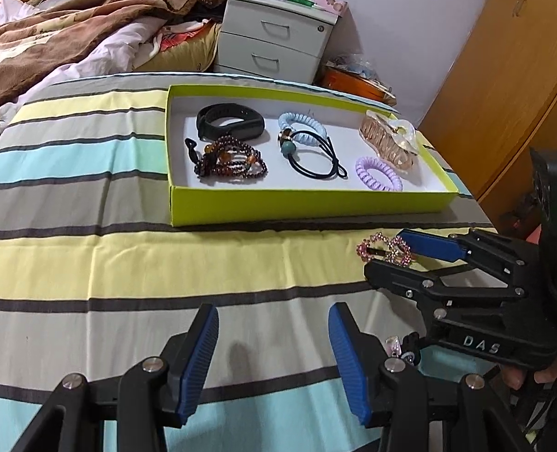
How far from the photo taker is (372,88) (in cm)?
112.5

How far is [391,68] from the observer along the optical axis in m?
1.209

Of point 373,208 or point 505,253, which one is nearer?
point 505,253

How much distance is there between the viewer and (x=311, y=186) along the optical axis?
23.5 centimetres

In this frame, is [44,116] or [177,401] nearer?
[177,401]

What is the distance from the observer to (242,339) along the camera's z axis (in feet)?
0.467

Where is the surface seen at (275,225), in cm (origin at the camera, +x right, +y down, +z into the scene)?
(-0.2, 0.0, 19.9)

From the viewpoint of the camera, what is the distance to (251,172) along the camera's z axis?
224 mm

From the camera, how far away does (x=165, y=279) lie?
0.494 feet

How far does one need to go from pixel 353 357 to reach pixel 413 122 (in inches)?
63.69

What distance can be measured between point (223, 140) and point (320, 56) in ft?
2.857

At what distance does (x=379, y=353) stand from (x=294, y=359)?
7.0 centimetres

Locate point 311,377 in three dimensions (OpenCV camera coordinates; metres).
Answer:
(0.019, 0.082, 0.138)

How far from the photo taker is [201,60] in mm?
872

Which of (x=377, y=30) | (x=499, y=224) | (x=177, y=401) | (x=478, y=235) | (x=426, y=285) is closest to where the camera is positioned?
(x=177, y=401)

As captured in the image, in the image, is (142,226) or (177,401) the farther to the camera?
(142,226)

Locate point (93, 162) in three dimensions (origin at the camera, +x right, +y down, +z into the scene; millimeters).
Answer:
(-148, -53, 190)

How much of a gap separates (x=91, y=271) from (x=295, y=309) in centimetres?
12.4

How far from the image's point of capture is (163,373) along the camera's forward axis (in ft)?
0.234

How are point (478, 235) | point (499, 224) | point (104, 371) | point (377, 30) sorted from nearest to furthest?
point (104, 371) < point (478, 235) < point (499, 224) < point (377, 30)

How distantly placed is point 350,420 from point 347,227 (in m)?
0.141

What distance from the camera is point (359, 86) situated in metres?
1.128

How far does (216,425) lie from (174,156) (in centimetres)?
19.1
